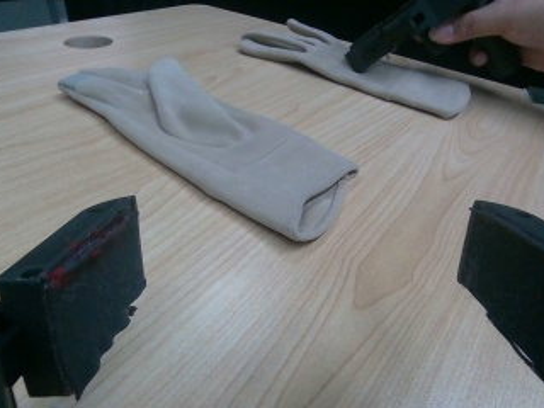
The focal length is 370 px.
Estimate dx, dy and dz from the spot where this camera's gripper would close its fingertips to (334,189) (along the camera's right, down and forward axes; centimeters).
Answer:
(2.9, -1.5, 10.9)

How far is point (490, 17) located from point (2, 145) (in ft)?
1.226

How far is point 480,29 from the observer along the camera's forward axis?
1.013 ft

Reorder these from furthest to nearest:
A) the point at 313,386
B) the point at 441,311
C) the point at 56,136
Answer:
the point at 56,136 → the point at 441,311 → the point at 313,386

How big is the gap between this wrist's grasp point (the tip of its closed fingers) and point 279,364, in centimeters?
5.5

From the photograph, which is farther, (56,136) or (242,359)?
(56,136)

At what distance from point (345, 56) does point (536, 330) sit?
1.103 feet

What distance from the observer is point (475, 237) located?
0.297 ft

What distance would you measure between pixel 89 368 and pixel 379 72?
36.9cm

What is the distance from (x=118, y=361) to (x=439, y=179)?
0.210 metres

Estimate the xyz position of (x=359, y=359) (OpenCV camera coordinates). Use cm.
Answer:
(3.2, 5.8, 13.7)

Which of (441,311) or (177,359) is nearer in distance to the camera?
(177,359)

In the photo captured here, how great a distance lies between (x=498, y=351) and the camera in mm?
145

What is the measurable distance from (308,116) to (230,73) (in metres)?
0.106

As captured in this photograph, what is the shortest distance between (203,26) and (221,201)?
375 millimetres

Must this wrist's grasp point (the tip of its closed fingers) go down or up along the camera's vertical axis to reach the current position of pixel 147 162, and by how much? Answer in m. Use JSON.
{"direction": "up", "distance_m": 0.032}

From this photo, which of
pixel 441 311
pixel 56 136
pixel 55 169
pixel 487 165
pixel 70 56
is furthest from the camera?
pixel 70 56

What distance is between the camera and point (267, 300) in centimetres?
15.3

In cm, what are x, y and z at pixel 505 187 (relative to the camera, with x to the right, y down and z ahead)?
(15.1, -1.0, 24.0)

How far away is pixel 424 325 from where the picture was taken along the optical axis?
0.495ft

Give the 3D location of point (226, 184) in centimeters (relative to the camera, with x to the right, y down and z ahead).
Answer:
(-2.6, -1.1, 21.3)

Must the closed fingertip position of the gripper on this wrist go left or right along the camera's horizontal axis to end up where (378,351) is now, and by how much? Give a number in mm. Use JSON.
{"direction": "right", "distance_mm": 32}

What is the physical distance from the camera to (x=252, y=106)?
0.301 meters

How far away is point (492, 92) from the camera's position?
0.377 metres

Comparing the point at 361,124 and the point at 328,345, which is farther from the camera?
the point at 361,124

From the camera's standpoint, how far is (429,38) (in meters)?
0.328

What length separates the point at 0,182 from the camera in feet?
0.648
